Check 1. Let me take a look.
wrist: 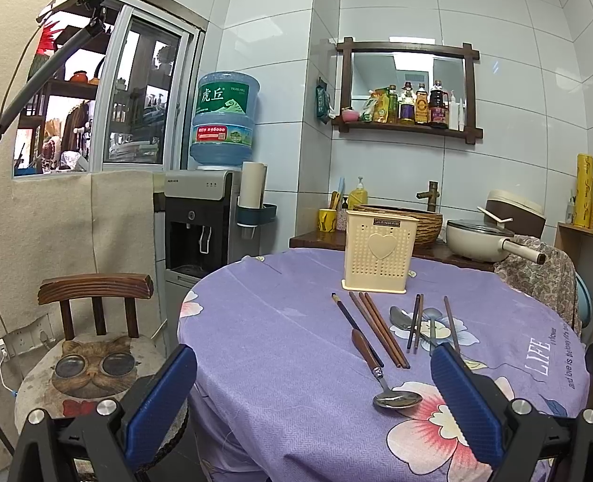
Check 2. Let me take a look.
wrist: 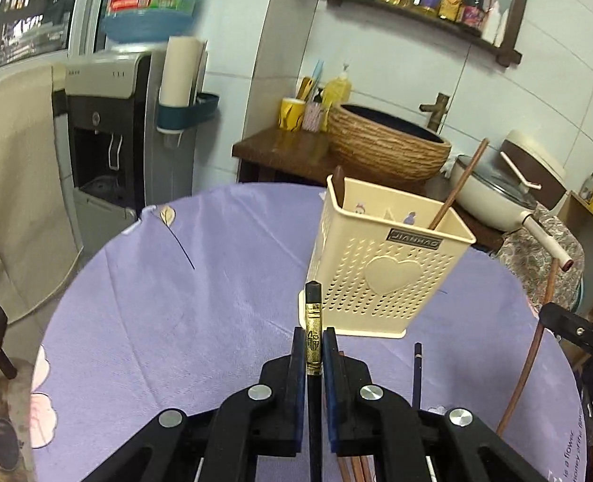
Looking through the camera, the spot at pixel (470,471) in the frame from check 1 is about 5.8 inches away.
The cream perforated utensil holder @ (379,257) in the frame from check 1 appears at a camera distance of 21.7 inches.
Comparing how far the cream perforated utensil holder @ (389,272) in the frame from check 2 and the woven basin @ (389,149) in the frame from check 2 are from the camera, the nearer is the cream perforated utensil holder.
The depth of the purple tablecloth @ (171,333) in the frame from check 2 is 10.5 inches.
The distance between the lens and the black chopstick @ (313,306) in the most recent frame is 5.2 inches.
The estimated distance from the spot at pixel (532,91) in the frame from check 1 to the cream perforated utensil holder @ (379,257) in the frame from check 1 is 56.4 inches.
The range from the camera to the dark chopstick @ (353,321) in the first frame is 16.5 inches.
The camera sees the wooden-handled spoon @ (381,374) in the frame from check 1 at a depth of 11.3 inches.
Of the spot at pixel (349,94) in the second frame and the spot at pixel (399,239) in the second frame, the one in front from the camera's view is the spot at pixel (399,239) in the second frame.
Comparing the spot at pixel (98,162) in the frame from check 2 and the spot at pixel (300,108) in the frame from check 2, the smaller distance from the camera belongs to the spot at pixel (98,162) in the frame from check 2.
